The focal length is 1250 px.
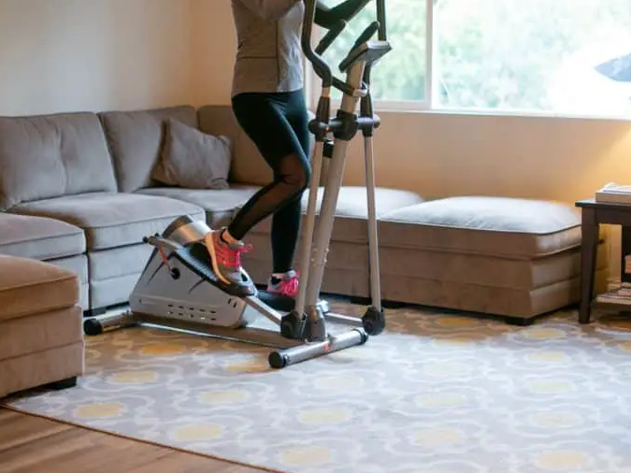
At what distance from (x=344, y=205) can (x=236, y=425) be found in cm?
211

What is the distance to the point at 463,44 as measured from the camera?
21.3ft

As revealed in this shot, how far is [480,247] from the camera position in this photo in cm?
546

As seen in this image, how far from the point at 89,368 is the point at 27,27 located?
2322 mm

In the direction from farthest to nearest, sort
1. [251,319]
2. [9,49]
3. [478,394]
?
[9,49] > [251,319] > [478,394]

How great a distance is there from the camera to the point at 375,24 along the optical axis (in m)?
4.78

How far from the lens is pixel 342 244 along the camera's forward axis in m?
5.91

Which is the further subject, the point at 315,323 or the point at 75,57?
the point at 75,57

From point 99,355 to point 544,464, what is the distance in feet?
6.80

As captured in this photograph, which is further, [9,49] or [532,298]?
[9,49]

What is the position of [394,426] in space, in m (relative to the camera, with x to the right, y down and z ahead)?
(0.25, 0.61, 3.98)

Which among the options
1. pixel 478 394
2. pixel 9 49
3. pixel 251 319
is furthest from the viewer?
pixel 9 49

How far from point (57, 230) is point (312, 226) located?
4.18 feet

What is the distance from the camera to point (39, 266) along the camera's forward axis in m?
4.42

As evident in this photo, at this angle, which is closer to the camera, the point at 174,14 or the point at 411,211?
the point at 411,211

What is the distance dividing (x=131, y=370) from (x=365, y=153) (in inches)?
47.9

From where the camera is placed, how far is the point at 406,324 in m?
5.47

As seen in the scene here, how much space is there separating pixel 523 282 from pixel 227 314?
1287 mm

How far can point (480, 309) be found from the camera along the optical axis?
552 cm

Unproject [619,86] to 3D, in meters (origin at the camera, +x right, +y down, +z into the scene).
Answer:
(1.47, -0.73, 5.98)

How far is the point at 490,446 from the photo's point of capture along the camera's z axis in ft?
12.4

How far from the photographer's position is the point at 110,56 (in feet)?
22.6

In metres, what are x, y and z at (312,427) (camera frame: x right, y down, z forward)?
(-0.01, 0.61, 3.99)
